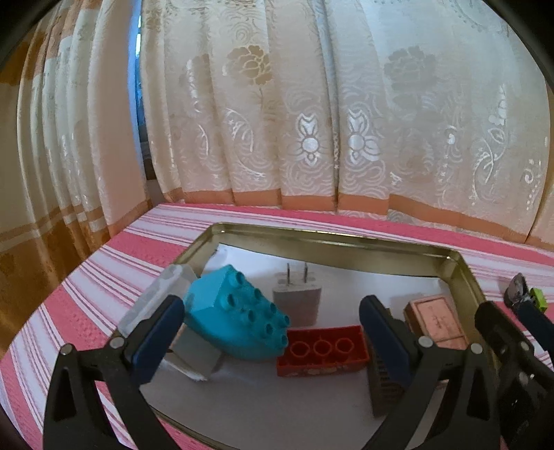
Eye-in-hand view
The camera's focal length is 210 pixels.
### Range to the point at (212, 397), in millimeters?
around 115 millimeters

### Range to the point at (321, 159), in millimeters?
around 305 millimeters

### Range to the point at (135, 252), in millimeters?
around 287 millimeters

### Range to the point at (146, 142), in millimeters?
around 396 millimeters

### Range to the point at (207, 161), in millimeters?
around 364 millimeters

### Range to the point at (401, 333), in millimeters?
around 68 millimeters

